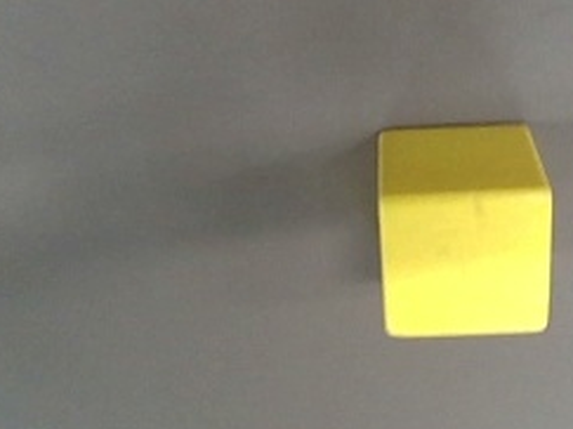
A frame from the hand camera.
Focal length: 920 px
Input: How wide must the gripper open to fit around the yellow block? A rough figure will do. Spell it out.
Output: Five centimetres.
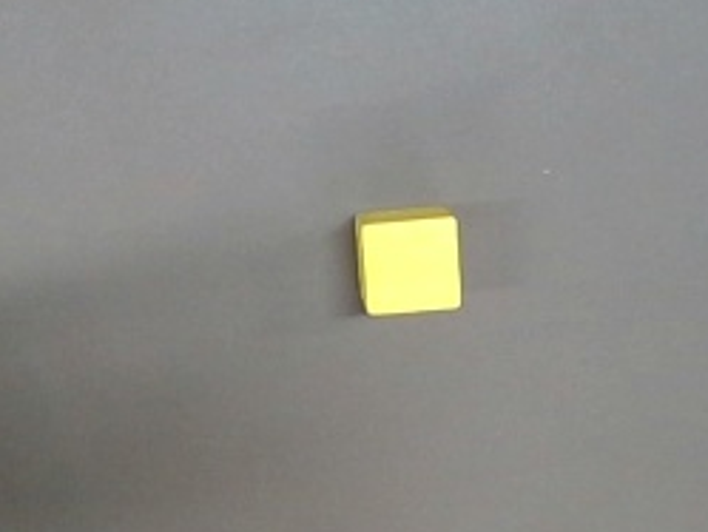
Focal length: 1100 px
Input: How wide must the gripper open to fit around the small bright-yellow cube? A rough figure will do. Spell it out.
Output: Five centimetres.
